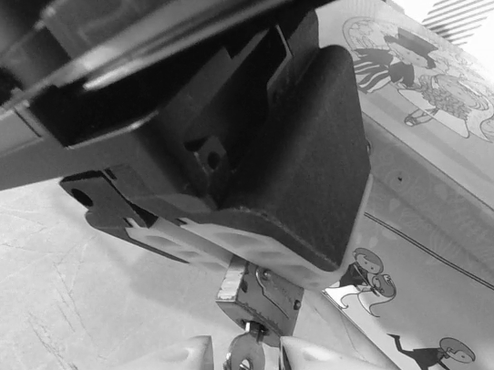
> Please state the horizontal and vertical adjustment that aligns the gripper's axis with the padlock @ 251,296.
Correction is 0.1 centimetres right and 1.1 centimetres up.
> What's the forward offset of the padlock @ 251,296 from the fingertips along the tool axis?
Something like 1.0 centimetres.
